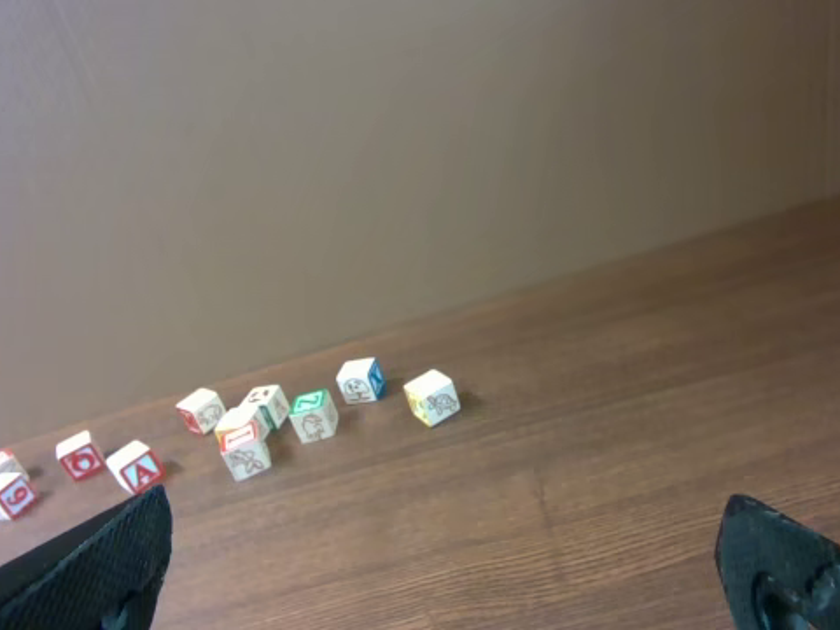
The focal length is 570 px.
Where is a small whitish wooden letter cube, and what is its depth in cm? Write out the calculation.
Position in the image: (433, 394)
Edge pixels: (421, 377), (444, 418)
Size in pixels = √((444 − 421)² + (418 − 377)²) = 47 px
Real size ≈ 3.8 cm
Depth = focal length × real size ÷ size in pixels = 570 × 3.8 ÷ 47 = 46.1 cm
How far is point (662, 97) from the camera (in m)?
0.58
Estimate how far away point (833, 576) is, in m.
0.07
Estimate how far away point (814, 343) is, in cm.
41.9
